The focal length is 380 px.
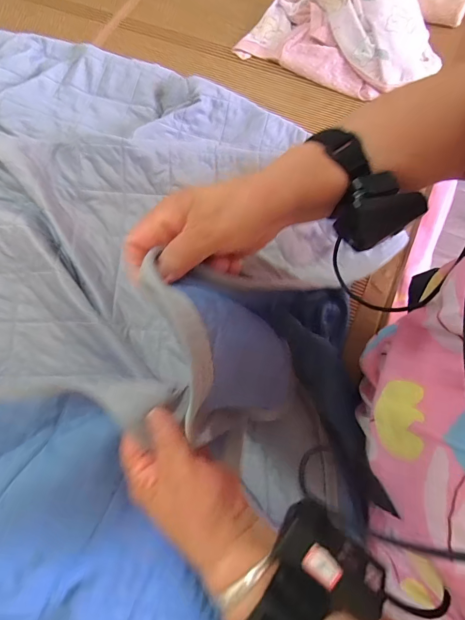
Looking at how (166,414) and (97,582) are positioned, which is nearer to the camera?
(166,414)

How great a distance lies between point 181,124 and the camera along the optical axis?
2.564 feet

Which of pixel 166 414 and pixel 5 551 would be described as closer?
pixel 166 414

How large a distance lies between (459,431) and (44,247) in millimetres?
701

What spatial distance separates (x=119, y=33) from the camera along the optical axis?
92.8cm

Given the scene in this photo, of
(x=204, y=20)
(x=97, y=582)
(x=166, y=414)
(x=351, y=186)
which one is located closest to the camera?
(x=351, y=186)

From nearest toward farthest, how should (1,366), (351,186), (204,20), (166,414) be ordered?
(351,186)
(166,414)
(1,366)
(204,20)

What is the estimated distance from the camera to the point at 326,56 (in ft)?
2.57

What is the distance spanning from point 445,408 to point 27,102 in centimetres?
100.3

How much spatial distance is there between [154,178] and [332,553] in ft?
2.28

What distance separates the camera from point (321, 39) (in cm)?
79.8

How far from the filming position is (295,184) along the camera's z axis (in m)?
0.25

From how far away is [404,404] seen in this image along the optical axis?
0.33m

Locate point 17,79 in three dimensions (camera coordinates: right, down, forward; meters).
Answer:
(-0.503, -0.546, 0.876)

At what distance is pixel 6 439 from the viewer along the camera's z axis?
41.6 centimetres

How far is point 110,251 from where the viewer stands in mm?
750

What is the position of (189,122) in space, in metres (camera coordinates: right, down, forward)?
(-0.090, -0.406, 0.780)

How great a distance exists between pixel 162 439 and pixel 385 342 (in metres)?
0.29

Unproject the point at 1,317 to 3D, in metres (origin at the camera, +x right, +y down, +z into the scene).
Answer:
(-0.405, 0.006, 0.721)

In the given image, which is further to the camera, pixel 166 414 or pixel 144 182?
pixel 144 182

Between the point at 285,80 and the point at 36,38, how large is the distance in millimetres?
634

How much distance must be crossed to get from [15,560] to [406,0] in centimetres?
117.3

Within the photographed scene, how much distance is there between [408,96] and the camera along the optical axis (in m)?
0.26
